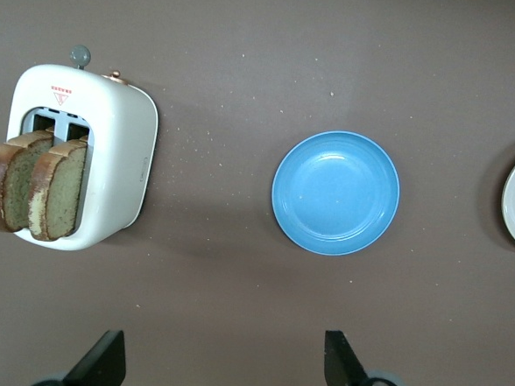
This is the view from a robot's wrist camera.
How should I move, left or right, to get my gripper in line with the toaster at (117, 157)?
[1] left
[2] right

1

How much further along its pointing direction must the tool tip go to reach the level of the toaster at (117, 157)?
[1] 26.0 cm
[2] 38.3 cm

1

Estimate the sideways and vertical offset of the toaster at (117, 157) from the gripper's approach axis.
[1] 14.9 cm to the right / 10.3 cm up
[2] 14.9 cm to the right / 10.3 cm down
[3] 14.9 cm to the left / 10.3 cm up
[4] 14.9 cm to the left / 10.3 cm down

3

